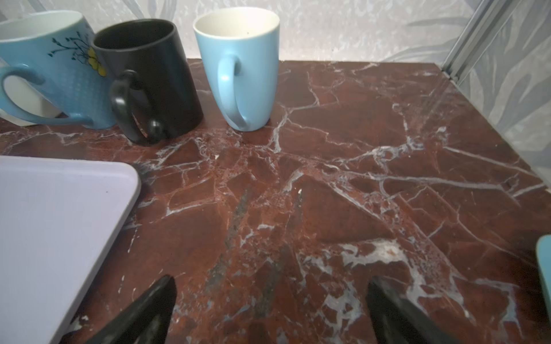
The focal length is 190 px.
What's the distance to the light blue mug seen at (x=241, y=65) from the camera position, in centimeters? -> 17.5cm
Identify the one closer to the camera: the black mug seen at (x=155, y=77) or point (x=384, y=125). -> The black mug seen at (x=155, y=77)
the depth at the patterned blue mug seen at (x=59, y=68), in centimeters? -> 19.1cm
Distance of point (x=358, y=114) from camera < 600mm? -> Yes
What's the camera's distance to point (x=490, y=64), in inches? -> 12.8in
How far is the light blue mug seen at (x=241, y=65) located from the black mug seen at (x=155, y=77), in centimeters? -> 8.9cm
